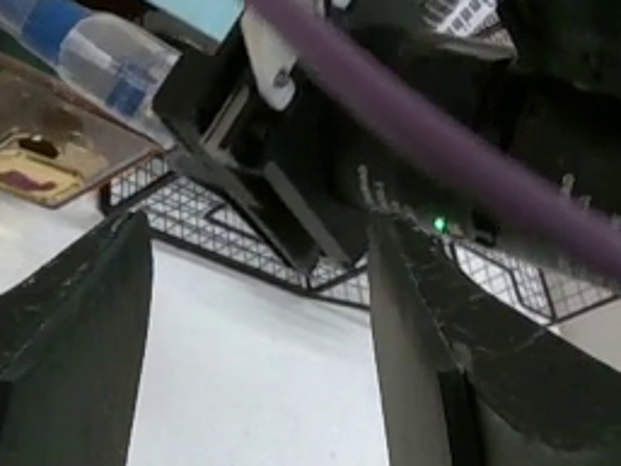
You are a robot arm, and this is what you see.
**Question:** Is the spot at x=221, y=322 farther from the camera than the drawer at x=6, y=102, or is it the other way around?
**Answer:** The spot at x=221, y=322.

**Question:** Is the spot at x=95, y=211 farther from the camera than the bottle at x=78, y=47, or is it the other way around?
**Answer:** The spot at x=95, y=211.

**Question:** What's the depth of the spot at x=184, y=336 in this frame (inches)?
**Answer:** Around 21.7 inches.

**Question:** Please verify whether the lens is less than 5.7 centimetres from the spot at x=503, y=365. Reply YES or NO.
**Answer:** NO.

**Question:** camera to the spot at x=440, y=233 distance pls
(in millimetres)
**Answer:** Around 259 millimetres.

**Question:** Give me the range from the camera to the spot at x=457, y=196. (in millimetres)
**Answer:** Around 242 millimetres.

